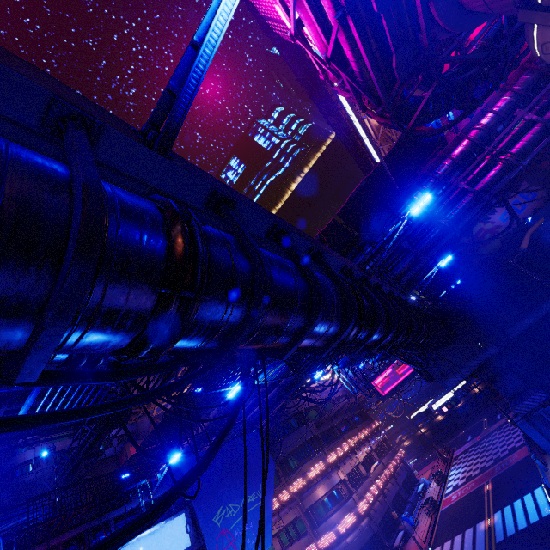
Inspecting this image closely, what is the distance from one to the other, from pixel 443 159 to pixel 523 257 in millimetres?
13565

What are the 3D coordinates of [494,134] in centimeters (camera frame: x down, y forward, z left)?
(-916, 1792, -1431)

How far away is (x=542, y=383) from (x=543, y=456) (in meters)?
5.66

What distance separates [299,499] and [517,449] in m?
22.2

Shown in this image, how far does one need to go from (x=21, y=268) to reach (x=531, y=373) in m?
34.0

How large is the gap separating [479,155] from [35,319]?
2306 centimetres

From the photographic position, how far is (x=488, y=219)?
28.2 m

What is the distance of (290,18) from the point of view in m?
11.0

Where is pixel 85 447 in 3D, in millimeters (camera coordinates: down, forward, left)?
(15752, 25141, 17323)

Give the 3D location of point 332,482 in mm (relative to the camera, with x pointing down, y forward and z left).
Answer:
(21013, 27844, -5786)

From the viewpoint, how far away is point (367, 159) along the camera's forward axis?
58500mm

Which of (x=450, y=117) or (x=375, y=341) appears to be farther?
(x=450, y=117)

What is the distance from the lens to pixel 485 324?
2556cm

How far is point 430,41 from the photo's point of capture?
32.1 feet

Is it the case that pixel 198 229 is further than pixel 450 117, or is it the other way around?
pixel 450 117

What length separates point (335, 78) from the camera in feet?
42.1

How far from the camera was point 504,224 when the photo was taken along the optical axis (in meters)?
27.4

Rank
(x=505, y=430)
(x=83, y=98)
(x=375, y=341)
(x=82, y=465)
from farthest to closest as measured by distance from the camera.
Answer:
1. (x=505, y=430)
2. (x=82, y=465)
3. (x=375, y=341)
4. (x=83, y=98)

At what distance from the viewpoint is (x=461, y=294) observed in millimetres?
27531

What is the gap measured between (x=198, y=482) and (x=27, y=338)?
6928 mm

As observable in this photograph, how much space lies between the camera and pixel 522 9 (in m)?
7.05

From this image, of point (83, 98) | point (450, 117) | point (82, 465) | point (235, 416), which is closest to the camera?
point (83, 98)

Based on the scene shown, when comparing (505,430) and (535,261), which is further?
(505,430)
